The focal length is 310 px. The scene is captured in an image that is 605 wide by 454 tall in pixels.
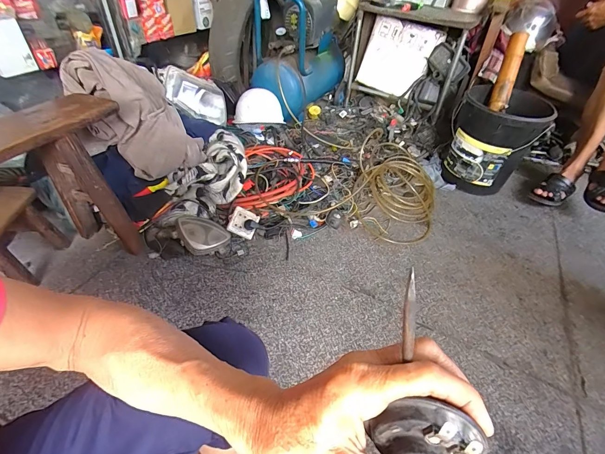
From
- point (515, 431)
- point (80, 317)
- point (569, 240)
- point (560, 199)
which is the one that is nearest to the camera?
point (80, 317)

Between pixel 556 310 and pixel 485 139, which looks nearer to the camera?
pixel 556 310

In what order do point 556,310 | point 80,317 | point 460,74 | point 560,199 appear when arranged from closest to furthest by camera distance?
1. point 80,317
2. point 556,310
3. point 560,199
4. point 460,74

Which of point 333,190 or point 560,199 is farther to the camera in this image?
point 560,199

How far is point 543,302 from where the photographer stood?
94.1cm

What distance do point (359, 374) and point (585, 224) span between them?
5.114 ft

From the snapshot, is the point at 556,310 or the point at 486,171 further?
the point at 486,171

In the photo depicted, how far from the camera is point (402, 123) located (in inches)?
62.95

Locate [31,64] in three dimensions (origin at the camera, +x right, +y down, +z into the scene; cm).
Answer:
(-85.2, -50.9, 97.8)

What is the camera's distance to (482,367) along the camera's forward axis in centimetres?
78.0

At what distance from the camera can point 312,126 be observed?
152.9 centimetres

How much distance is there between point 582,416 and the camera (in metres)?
0.716

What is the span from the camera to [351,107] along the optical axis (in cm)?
176.1

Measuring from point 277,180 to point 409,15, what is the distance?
111.7cm

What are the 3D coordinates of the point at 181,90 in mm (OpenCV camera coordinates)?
(-450, -505, 1156)

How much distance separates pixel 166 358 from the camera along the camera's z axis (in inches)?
9.61

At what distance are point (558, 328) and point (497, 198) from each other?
620 millimetres

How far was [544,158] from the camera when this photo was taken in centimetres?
161.5

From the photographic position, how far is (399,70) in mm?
1658

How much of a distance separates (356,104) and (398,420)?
1825 mm

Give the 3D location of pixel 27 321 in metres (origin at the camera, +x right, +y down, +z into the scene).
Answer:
(-0.212, 0.073, 0.240)

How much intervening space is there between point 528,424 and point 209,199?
1011 millimetres

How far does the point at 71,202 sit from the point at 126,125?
28.3 cm
